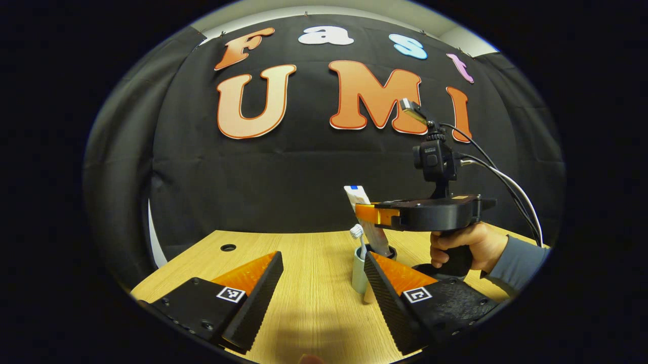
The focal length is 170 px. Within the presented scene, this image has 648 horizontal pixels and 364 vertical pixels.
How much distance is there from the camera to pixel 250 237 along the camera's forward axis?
53.2cm

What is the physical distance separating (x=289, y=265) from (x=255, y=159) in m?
0.39

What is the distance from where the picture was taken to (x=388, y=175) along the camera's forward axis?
1.857 feet

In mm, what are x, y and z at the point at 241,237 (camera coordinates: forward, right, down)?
(526, -306, 216)

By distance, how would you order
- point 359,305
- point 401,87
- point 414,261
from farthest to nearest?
1. point 401,87
2. point 414,261
3. point 359,305

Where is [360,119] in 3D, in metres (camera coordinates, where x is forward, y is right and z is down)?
(0.505, 0.129, -0.266)

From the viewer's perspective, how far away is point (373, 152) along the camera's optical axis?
54.1 centimetres

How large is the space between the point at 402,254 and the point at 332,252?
20.9cm

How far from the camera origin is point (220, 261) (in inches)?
14.07

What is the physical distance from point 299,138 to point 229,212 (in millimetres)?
409

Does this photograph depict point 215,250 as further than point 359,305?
Yes

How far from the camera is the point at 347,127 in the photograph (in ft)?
1.67

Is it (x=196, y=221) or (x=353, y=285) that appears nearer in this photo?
(x=353, y=285)

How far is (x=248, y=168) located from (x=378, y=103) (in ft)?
1.75

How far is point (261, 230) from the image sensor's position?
572mm

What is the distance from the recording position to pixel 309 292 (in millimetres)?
269

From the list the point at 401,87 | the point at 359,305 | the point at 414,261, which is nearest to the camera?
the point at 359,305

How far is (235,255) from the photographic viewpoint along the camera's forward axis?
40.1 centimetres

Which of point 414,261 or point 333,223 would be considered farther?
point 333,223

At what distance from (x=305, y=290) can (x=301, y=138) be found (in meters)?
0.49

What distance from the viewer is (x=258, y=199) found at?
0.54 m

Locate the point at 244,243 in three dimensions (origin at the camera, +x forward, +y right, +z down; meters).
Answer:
(0.481, -0.272, 0.225)

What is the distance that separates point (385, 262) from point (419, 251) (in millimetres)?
391
